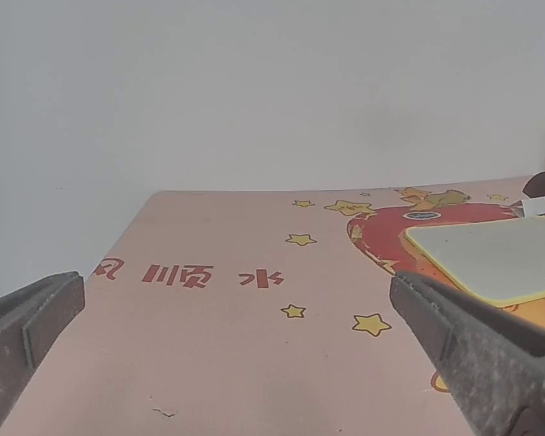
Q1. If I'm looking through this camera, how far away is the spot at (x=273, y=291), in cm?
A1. 32.5 cm

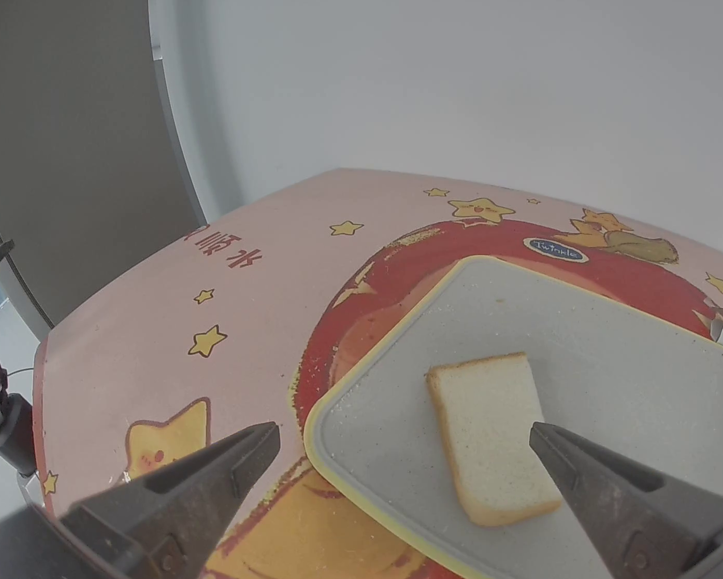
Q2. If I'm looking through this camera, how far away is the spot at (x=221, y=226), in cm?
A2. 37.1 cm

